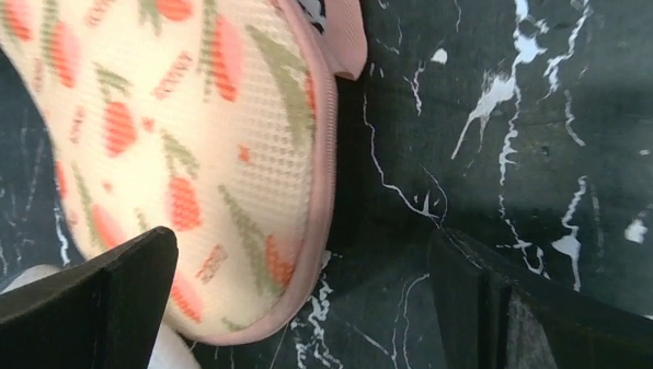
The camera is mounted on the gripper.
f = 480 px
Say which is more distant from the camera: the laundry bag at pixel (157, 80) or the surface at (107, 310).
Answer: The laundry bag at pixel (157, 80) lies farther out.
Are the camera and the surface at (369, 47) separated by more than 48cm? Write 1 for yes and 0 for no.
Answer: 0
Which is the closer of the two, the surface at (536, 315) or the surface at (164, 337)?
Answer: The surface at (536, 315), I think.
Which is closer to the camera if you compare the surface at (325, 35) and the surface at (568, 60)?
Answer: The surface at (568, 60) is closest.
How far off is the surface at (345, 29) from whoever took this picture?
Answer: Roughly 19.7cm.
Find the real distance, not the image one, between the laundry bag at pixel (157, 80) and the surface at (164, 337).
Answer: That's roughly 10.8cm.
